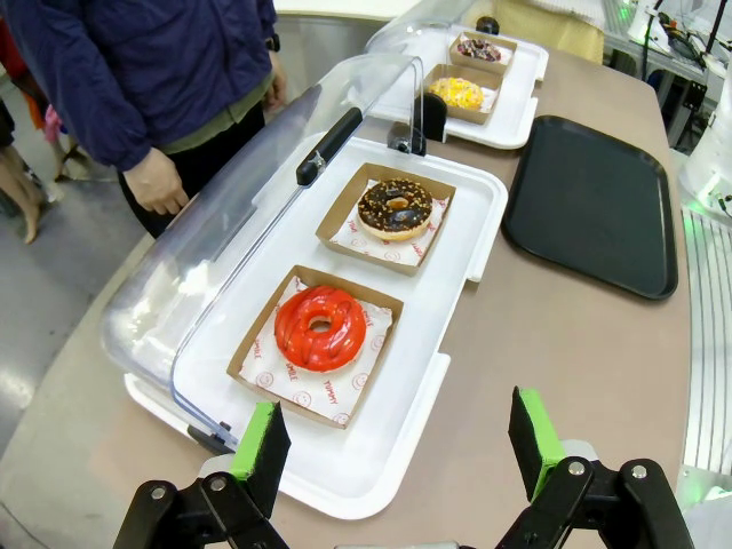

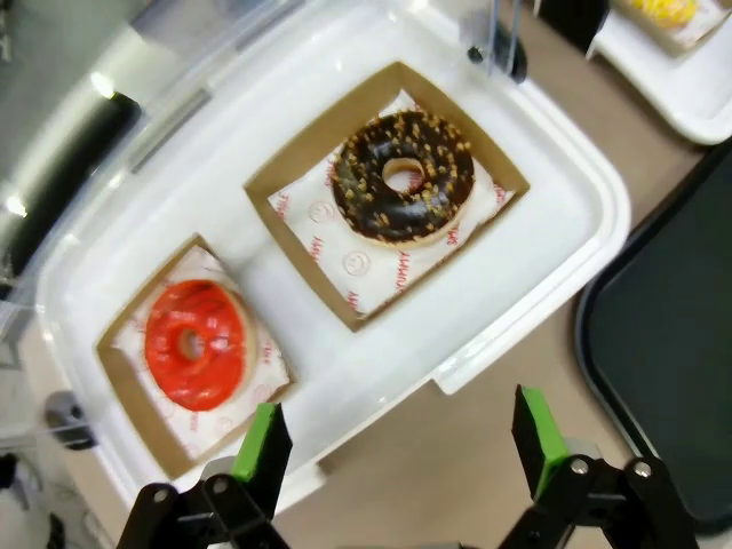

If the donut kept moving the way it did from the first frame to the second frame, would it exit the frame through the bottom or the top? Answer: the top
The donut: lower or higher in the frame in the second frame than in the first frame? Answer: higher
